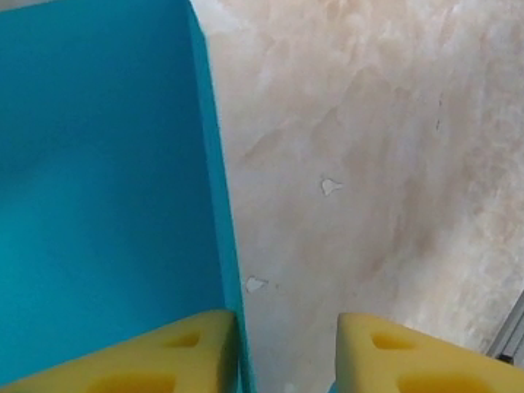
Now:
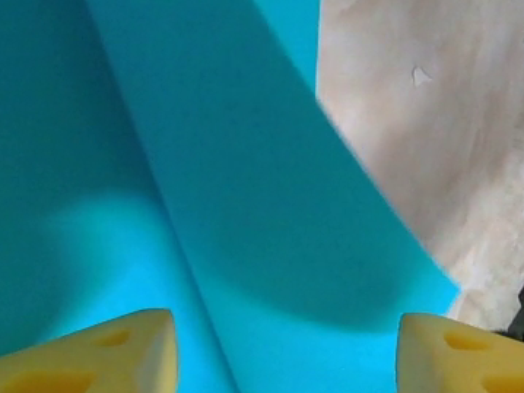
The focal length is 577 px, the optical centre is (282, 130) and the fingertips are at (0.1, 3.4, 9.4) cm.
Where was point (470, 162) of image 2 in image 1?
[394, 245]
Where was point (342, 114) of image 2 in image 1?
[257, 232]
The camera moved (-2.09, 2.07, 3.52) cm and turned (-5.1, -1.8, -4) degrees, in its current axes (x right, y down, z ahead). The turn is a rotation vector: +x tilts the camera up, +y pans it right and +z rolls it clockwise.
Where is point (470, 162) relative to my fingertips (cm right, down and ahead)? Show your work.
Same point in image 1: (394, 245)
Lens distortion: small
Corrected for the turn = (394, 245) rotated by (5.1, 1.8, 4) degrees = (405, 201)
Shift in x = 405 - 470 = -65 px
Pixels from centre = 405 - 282 = 123 px
Depth = (focal length × move right - pixels from centre × move ahead) / shift = (577 × (-2.09) - 123 × 3.52) / (-65) = (-1205.93 - 432.96) / (-65) = -1638.89 / (-65) = 25.2 cm
Right of the camera = (x - centre x) × depth / focal length = (470 - 282) × 25.2 / 577 = 8.2 cm
Down from the camera = (y - centre y) × depth / focal length = (162 - 130) × 25.2 / 577 = 1.4 cm
From the fingertips = (right, down, depth) - fingertips = (8.2, 1.4, 25.2) - (0.1, 3.4, 9.4) = (8.1, -2.0, 15.8) cm
Between the fingers? no
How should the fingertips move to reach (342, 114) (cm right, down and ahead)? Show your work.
Same point in image 1: (257, 232)
Lens distortion: small
Corrected for the turn = (257, 232) rotated by (5.1, 1.8, 4) degrees = (270, 178)
Shift in x = 270 - 342 = -72 px
Pixels from centre = 270 - 282 = -12 px
Depth = (focal length × move right - pixels from centre × move ahead) / shift = (577 × (-2.09) - (-12) × 3.52) / (-72) = (-1205.93 - (-42.24)) / (-72) = -1163.69 / (-72) = 16.2 cm
Right of the camera = (x - centre x) × depth / focal length = (342 - 282) × 16.2 / 577 = 1.7 cm
Down from the camera = (y - centre y) × depth / focal length = (114 - 130) × 16.2 / 577 = -0.4 cm
From the fingertips = (right, down, depth) - fingertips = (1.7, -0.4, 16.2) - (0.1, 3.4, 9.4) = (1.6, -3.8, 6.8) cm
Between the fingers? no
